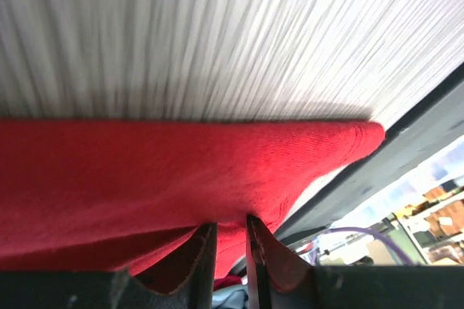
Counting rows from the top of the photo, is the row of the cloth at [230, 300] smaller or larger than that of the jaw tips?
larger

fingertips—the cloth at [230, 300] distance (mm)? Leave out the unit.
304

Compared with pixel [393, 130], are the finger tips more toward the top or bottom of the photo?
bottom

